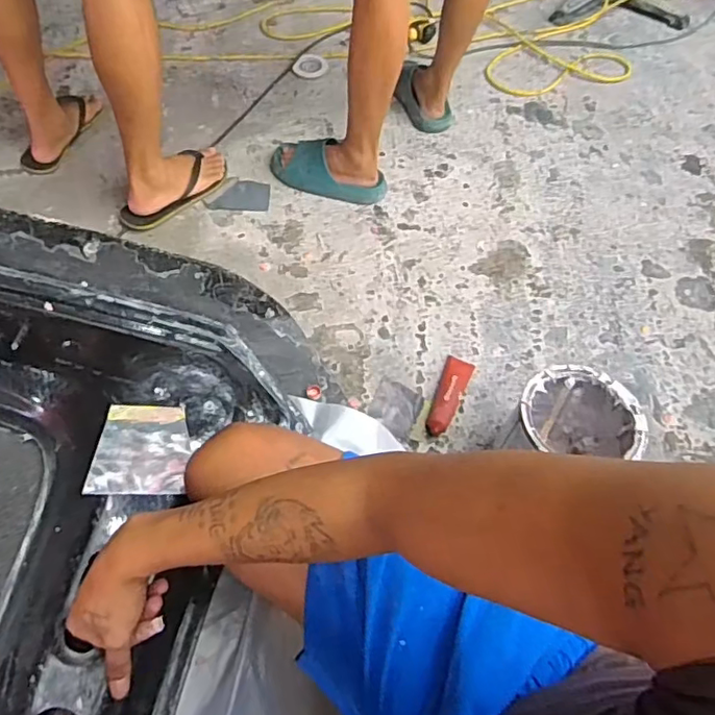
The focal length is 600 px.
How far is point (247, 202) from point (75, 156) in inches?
16.69

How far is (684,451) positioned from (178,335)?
33.26 inches

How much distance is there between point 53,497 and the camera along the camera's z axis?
0.616 meters

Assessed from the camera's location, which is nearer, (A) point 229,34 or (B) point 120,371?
(B) point 120,371

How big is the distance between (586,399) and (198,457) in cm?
61.6

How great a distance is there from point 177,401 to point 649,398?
32.75 inches

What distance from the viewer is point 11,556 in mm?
589

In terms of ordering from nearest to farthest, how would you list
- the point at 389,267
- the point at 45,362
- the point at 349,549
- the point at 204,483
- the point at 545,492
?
the point at 545,492 → the point at 349,549 → the point at 204,483 → the point at 45,362 → the point at 389,267

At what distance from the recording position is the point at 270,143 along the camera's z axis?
137.3 cm

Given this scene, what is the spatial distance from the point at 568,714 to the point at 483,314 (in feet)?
2.689

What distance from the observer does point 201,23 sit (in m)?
1.611

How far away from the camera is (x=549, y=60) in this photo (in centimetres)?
157.8

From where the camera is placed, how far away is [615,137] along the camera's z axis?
144.5 centimetres

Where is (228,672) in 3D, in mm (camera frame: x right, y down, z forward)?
(-128, 308, 587)

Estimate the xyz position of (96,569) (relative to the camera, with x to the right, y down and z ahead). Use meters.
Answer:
(-0.223, 0.179, 0.497)

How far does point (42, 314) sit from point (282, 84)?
41.25 inches

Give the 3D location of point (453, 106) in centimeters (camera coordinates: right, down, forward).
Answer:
(23.1, -61.9, 147.4)

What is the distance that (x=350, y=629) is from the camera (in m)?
0.519

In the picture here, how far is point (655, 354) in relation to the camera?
3.736ft

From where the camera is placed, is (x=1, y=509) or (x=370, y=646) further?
(x=1, y=509)

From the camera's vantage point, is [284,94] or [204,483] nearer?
[204,483]

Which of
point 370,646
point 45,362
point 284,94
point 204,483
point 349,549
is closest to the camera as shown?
point 349,549

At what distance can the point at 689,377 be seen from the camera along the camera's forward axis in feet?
3.671
